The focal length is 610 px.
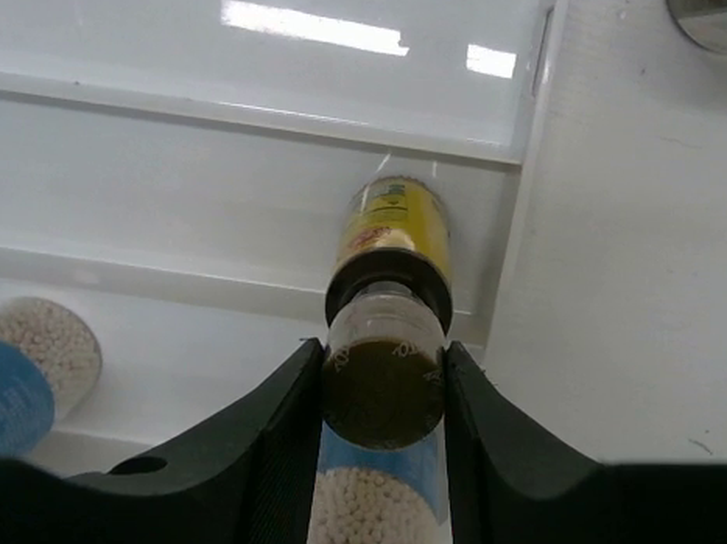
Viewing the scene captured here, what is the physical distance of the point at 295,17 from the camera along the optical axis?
0.25 m

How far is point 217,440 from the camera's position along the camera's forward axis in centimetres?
8.8

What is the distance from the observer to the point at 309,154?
26.6 centimetres

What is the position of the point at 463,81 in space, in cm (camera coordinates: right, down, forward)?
(4.1, -7.8, 24.9)

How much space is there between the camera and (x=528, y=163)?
10.13 inches

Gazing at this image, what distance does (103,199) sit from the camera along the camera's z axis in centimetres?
28.4

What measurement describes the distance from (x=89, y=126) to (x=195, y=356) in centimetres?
11.6

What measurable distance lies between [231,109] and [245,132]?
1.1 centimetres

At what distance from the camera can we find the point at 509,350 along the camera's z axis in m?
0.29

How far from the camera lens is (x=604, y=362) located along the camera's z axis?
28.8 centimetres

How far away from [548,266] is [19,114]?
0.24 meters

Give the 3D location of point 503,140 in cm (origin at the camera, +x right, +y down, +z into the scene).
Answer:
(5.9, -5.5, 25.5)

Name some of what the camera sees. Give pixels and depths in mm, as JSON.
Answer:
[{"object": "yellow bottle", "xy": [397, 235], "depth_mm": 183}, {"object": "shaker", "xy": [372, 529], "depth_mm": 186}, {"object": "tray", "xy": [148, 185], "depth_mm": 280}]

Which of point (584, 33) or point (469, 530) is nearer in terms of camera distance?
point (469, 530)

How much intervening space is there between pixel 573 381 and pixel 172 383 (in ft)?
0.66

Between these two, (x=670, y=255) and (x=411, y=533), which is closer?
(x=411, y=533)

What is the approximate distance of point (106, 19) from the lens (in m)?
0.26

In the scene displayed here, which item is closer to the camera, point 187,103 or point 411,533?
point 411,533
